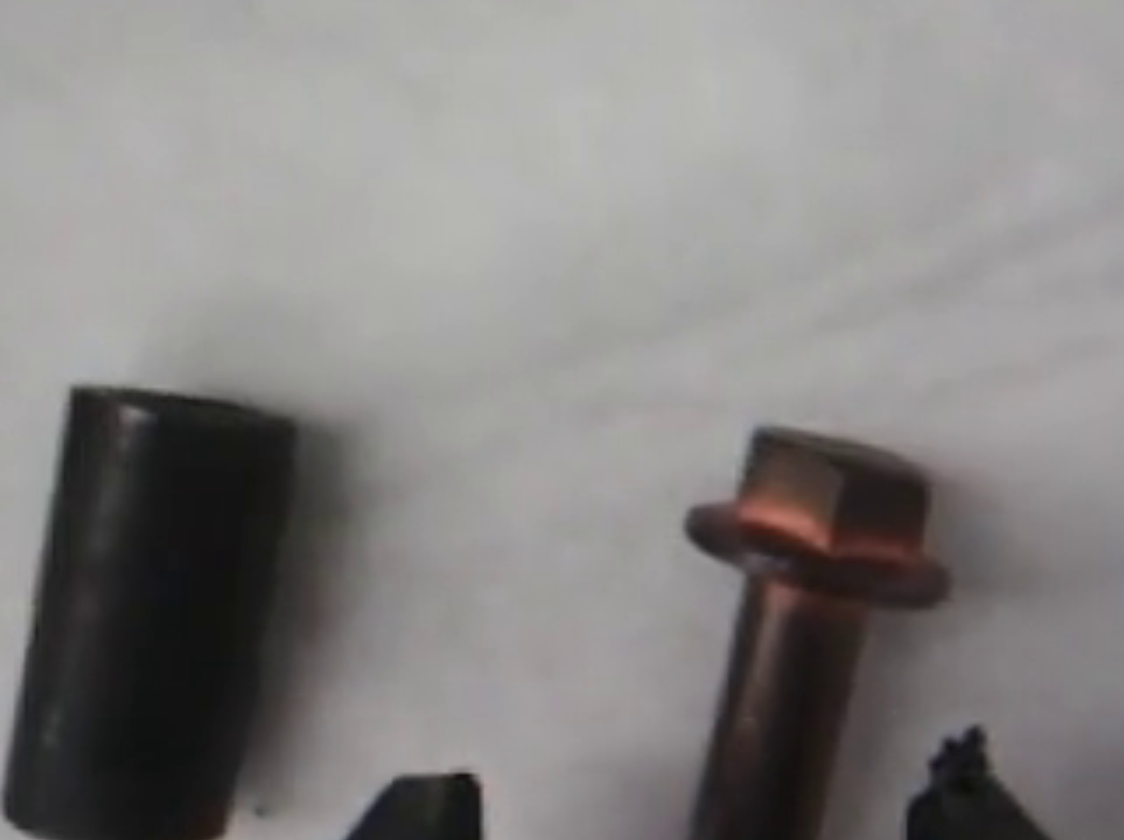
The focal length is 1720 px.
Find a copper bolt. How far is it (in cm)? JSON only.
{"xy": [761, 792], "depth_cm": 12.9}
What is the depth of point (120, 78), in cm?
15.2
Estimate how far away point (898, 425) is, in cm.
13.9
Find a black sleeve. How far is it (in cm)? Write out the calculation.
Pixel: (152, 614)
Opposite edges: (31, 603), (263, 643)
Apparent size = sqrt((263 - 31)^2 + (643 - 603)^2) = 235 px
Actual size: about 1.8 cm
Depth = focal length * actual size / apparent size = 1720 * 1.8 / 235 = 13.2 cm
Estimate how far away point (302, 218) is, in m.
0.148
